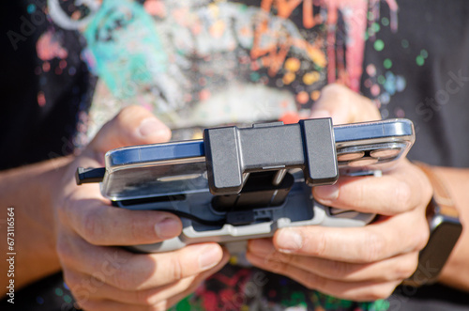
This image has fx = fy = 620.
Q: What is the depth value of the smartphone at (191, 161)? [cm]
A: 29.1 centimetres
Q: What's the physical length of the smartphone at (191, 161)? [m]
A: 0.153 metres
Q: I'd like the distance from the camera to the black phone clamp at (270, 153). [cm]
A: 28.8 centimetres
